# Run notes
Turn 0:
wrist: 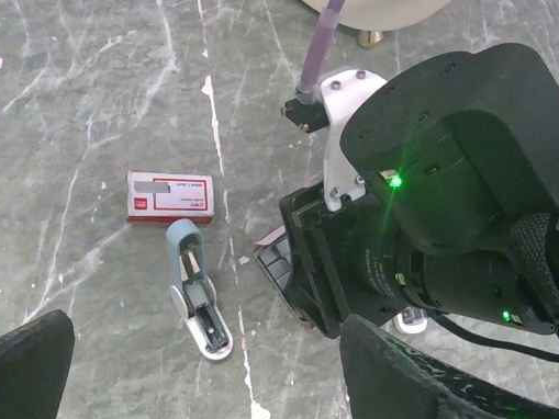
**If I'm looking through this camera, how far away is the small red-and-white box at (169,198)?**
About 37.6 cm from the camera.

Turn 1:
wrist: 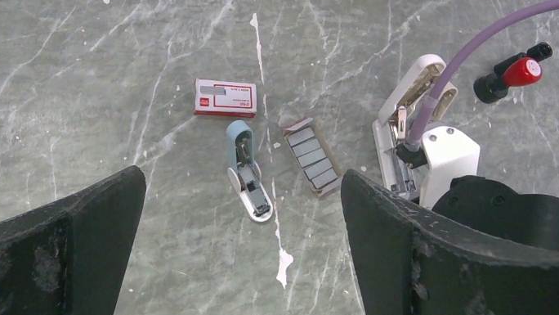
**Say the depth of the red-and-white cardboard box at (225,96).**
Roughly 39.1 cm.

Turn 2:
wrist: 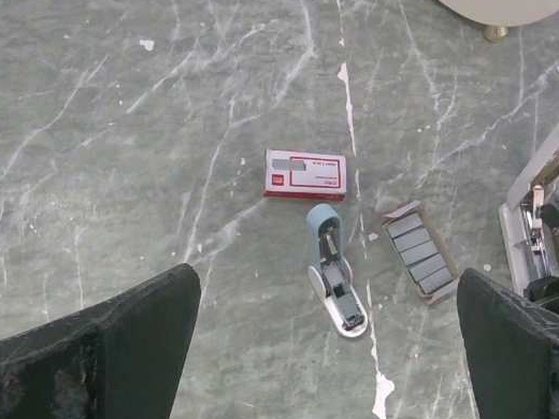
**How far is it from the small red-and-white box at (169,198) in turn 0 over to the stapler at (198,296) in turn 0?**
Roughly 8.2 cm.

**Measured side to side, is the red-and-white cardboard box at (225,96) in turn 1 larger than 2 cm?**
yes

